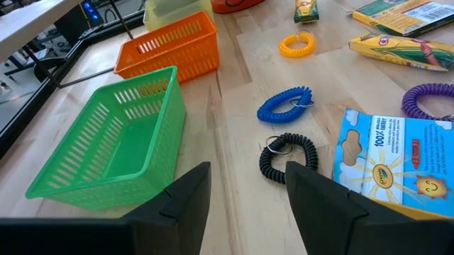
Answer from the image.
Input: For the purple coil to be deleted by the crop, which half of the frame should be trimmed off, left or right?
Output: right
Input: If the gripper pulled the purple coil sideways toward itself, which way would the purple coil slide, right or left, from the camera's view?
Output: left
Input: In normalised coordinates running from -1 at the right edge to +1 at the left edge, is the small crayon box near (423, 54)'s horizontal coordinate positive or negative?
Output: negative
